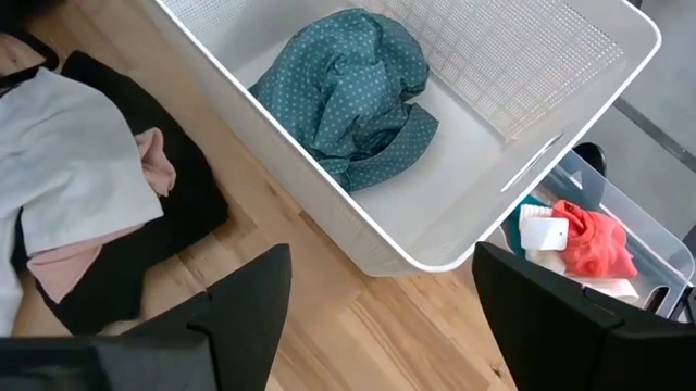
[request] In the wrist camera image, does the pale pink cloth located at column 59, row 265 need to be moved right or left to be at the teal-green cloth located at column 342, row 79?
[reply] right
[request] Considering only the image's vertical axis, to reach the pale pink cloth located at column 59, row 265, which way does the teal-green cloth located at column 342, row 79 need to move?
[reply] down
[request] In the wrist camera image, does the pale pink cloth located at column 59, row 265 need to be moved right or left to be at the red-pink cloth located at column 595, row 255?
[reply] right
